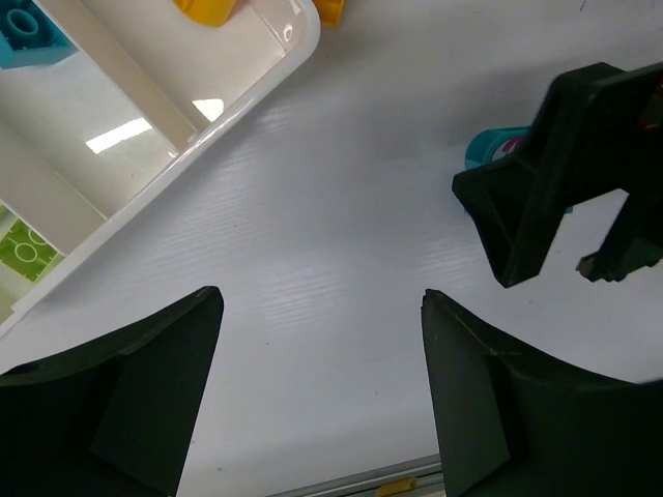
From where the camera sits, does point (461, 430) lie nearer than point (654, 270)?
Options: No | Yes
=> Yes
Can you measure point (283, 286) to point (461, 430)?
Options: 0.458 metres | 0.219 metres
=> 0.219 metres
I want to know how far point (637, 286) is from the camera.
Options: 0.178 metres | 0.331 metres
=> 0.331 metres
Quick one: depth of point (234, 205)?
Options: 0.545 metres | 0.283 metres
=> 0.283 metres
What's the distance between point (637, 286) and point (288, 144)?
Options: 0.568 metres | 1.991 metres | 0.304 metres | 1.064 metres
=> 0.304 metres
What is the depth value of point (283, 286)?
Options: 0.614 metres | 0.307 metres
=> 0.307 metres
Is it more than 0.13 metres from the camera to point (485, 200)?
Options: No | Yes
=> Yes
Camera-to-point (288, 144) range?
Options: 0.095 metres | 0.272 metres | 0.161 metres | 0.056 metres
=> 0.272 metres
